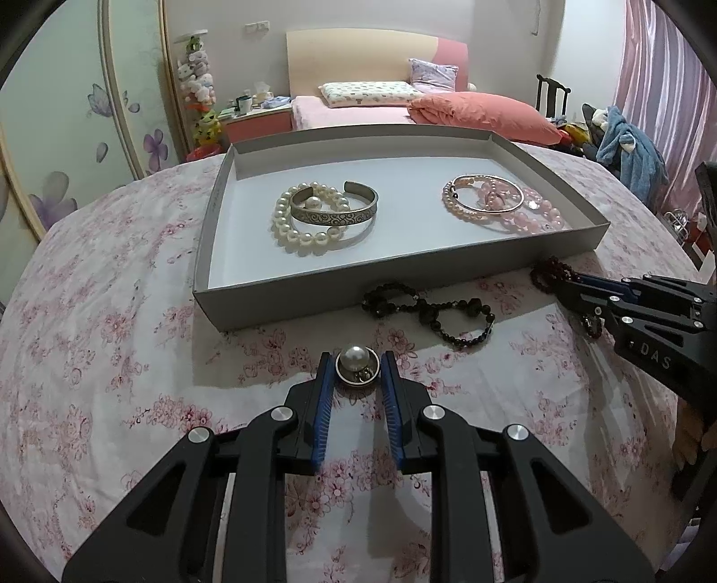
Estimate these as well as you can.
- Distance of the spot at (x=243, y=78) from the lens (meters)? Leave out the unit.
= 1.427
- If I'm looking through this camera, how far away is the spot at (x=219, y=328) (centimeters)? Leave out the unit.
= 13.3
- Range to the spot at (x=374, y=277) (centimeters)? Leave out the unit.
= 13.3
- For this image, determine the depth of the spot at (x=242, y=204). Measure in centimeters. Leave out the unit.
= 21.4
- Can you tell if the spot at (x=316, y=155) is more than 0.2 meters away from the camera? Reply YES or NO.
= YES
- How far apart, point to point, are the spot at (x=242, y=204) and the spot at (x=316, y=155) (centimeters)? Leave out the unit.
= 9.9
